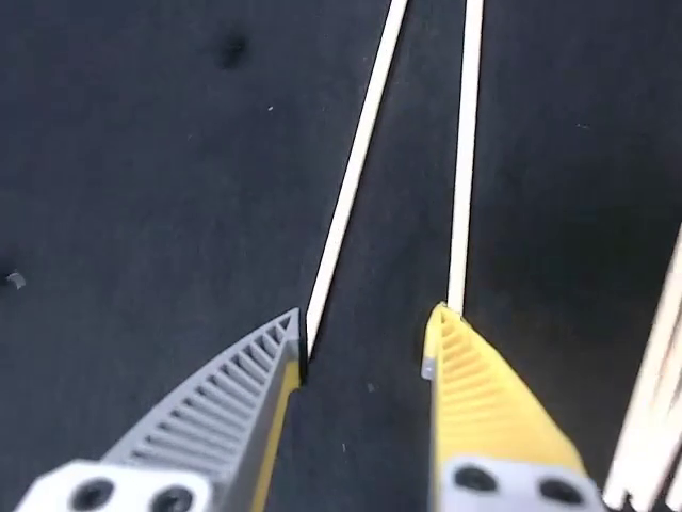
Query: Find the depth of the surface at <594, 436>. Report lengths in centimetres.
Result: 17.1 centimetres
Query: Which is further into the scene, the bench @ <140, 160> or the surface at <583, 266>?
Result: The bench @ <140, 160>
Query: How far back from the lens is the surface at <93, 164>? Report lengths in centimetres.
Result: 20.9 centimetres
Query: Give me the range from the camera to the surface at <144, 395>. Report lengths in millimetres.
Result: 207 millimetres
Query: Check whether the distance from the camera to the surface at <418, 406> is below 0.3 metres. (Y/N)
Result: Y
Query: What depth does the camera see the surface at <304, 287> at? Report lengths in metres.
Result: 0.191 metres
